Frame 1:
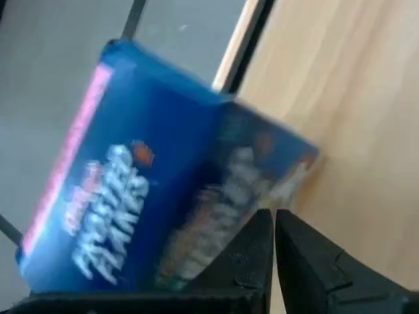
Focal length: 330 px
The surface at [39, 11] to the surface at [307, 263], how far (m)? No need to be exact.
2.1 m

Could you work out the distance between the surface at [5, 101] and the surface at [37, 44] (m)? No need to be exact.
0.4 m

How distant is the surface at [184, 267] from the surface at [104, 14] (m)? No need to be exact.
1.7 m

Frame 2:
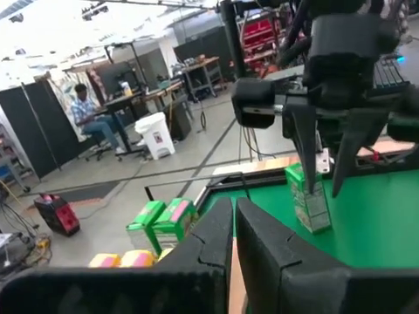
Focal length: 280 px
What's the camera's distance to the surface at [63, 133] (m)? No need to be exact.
5.5 m

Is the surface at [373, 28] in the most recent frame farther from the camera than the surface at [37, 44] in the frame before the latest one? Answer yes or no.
no

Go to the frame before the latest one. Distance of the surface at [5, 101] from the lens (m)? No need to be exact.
1.9 m

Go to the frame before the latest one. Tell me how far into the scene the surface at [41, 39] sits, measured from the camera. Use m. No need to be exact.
1.7 m

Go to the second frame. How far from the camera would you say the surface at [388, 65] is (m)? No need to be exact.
1.2 m

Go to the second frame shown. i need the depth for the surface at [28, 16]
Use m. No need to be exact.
4.9 m

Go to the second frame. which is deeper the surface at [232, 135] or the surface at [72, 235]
the surface at [232, 135]

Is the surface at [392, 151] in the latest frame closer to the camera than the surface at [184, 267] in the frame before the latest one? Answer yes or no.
no

